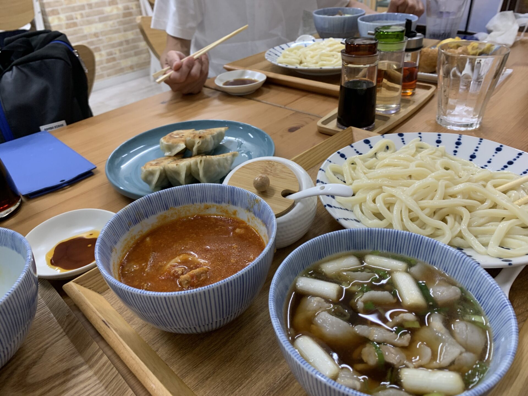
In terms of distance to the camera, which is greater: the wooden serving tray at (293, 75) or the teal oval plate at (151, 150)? the wooden serving tray
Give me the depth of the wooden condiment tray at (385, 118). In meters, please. about 0.676 m
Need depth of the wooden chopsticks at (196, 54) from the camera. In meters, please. about 0.833 m
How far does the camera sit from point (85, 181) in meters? about 0.611 m
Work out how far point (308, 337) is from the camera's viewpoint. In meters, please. about 0.361 m
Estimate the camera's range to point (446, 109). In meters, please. about 0.670 m
